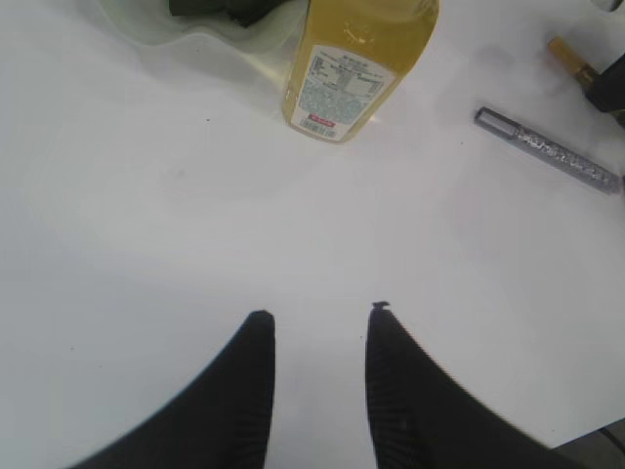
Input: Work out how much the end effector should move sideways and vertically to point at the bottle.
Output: right by 1.9 cm / up by 6.7 cm
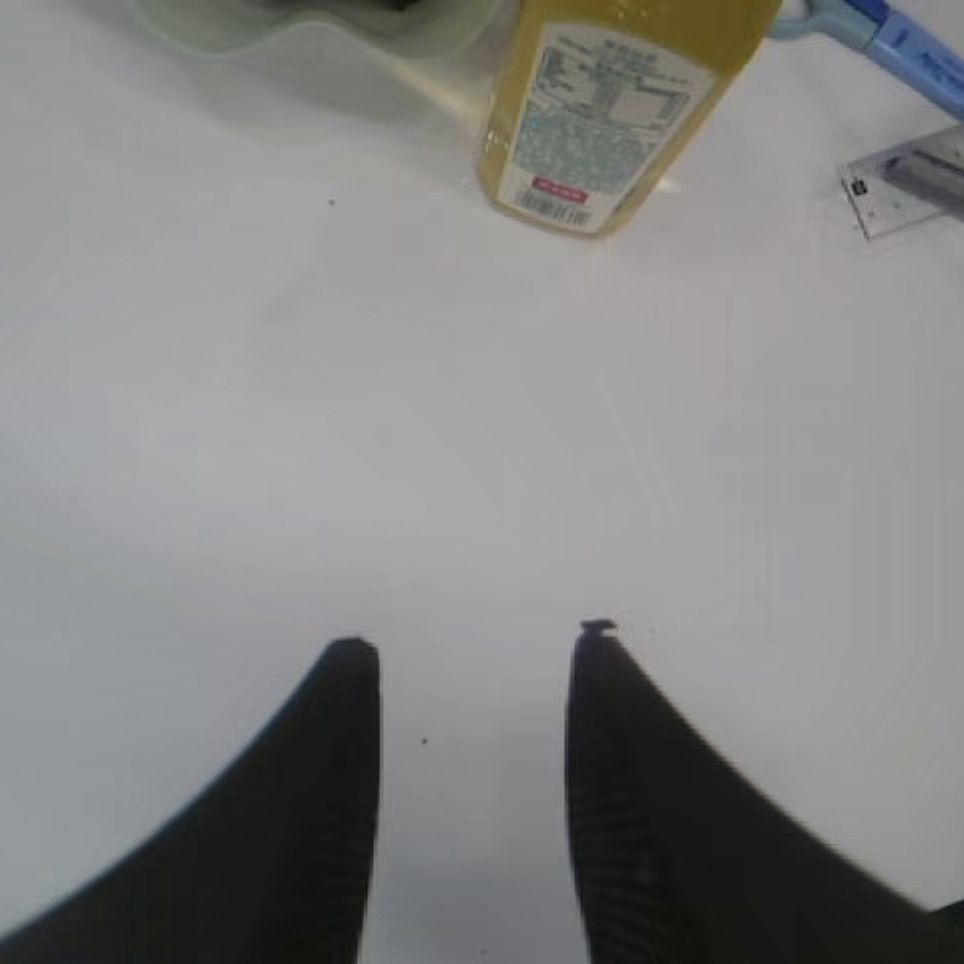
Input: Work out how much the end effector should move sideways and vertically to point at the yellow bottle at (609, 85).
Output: right by 3.5 cm / up by 6.9 cm
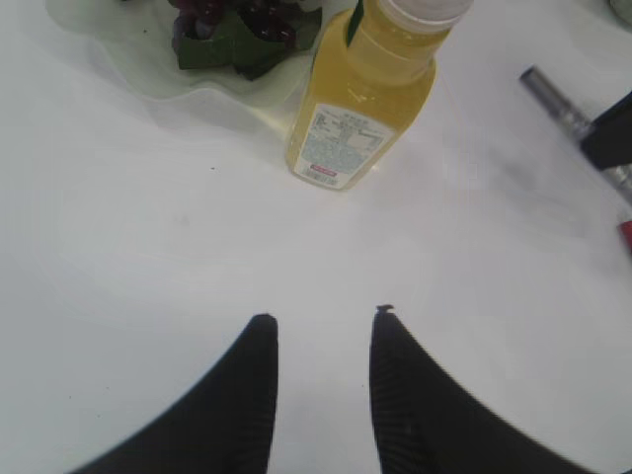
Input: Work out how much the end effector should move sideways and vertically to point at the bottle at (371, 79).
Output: right by 2.2 cm / up by 5.3 cm
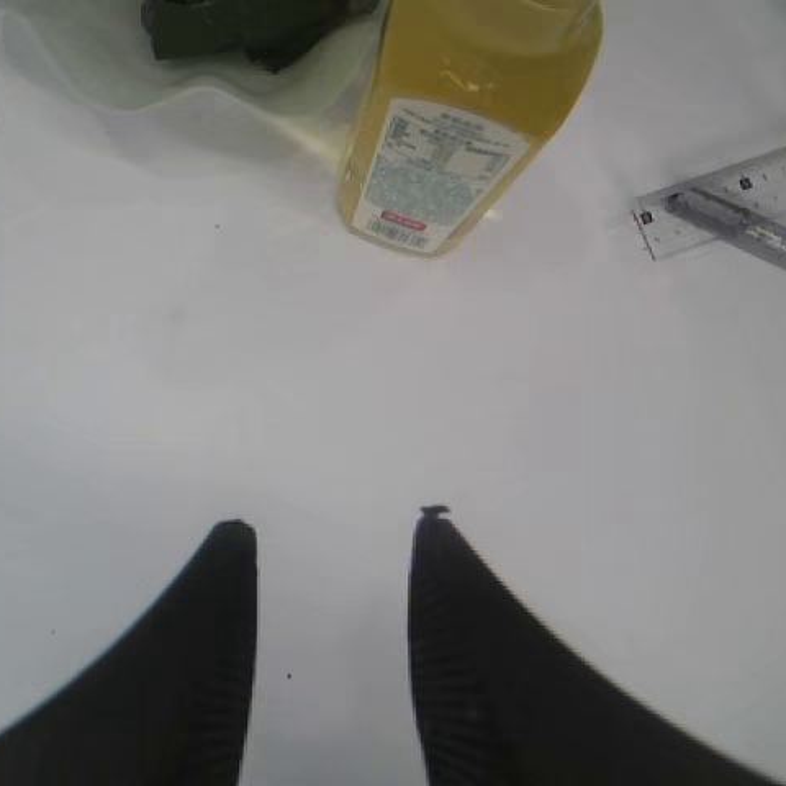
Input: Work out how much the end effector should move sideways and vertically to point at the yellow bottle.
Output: right by 4.0 cm / up by 6.7 cm
